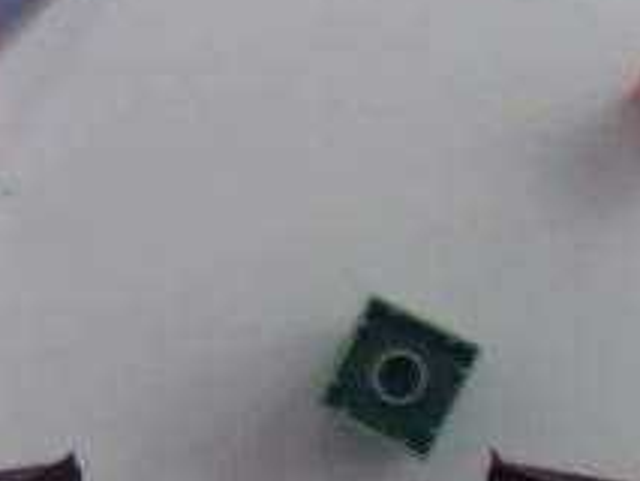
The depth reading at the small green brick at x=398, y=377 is 16.5 cm.
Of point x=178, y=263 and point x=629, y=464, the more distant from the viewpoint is point x=178, y=263.
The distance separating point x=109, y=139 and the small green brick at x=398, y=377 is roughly 12.0 cm.
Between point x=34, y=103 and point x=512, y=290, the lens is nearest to point x=512, y=290.
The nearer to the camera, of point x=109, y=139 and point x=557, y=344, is point x=557, y=344.
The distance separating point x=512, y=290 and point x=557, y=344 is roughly 2.0 cm.
